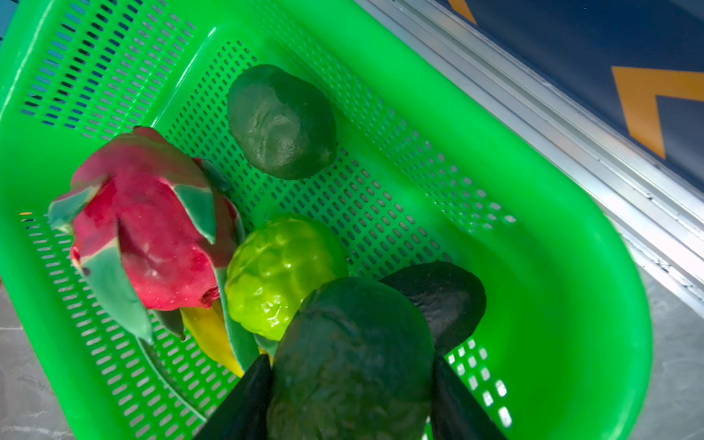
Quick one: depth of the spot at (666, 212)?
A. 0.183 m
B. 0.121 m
A
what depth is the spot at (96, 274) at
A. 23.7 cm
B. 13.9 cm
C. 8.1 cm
B
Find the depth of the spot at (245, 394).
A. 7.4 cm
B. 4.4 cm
A
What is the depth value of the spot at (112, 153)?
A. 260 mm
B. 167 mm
B
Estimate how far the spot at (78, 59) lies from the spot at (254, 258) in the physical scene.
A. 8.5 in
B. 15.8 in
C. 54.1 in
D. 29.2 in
A
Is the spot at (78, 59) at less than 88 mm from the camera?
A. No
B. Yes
A
